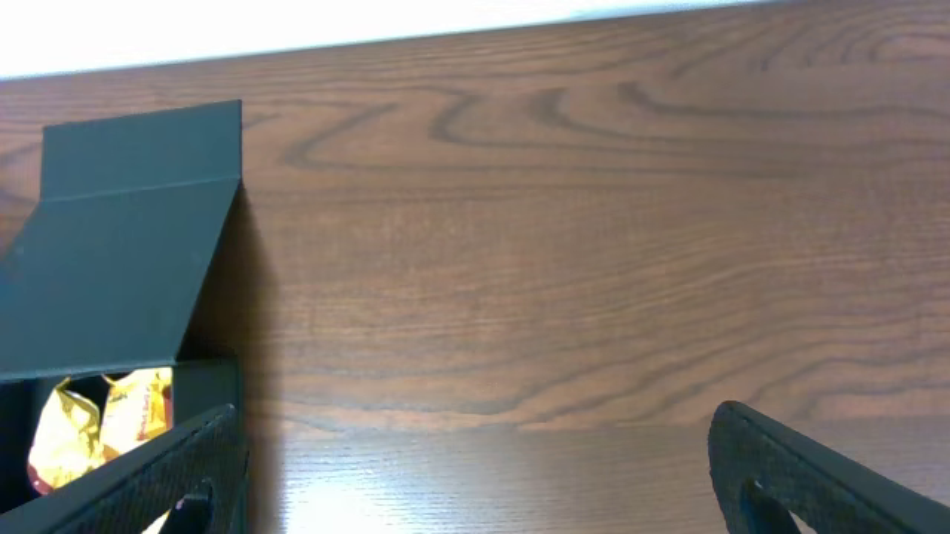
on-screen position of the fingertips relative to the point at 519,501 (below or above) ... above
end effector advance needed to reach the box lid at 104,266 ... 278 mm
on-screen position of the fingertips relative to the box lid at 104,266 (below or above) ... below
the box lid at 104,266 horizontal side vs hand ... left
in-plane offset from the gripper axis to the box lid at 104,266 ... left 300 mm; down 91 mm
